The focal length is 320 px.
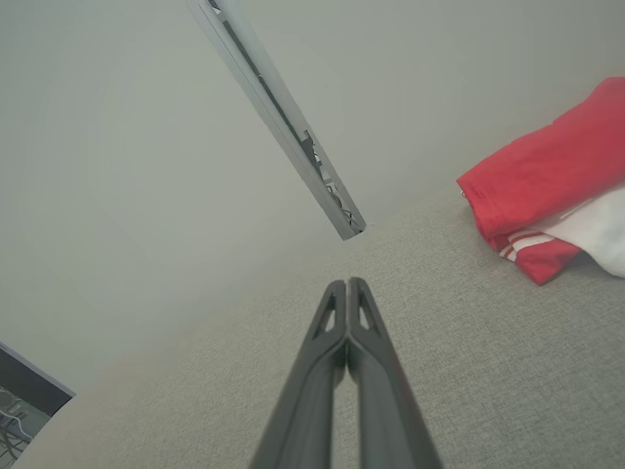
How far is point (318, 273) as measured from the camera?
42.6 centimetres

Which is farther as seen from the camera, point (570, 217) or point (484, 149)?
point (484, 149)

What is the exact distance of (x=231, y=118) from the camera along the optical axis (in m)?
0.700

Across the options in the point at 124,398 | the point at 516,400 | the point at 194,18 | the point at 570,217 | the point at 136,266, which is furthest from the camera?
the point at 136,266

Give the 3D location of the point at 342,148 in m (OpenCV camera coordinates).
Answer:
(0.067, -0.186, 0.712)

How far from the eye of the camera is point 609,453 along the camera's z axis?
4.82 inches

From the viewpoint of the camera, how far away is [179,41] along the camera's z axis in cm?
65.5

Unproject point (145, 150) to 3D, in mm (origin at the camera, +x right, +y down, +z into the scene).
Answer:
(-354, -177, 735)

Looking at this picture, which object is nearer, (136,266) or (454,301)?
(454,301)

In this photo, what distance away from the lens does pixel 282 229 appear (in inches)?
30.76

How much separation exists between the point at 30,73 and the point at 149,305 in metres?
0.554

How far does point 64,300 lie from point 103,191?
1.144 ft

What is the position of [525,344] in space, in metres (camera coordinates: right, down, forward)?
(0.136, 0.070, 0.187)

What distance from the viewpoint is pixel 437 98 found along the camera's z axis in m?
0.654

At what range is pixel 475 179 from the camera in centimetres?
30.2

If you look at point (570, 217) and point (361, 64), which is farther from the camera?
point (361, 64)

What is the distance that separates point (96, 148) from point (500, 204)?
0.797 m

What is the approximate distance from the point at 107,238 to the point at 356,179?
609mm

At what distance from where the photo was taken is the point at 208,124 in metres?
0.707

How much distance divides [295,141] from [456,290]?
54.3cm

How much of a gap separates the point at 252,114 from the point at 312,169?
0.164m

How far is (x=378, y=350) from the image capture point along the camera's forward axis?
0.075 meters

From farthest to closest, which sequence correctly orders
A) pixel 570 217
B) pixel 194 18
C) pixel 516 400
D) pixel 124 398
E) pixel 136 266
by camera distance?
pixel 136 266 > pixel 194 18 > pixel 124 398 > pixel 570 217 > pixel 516 400
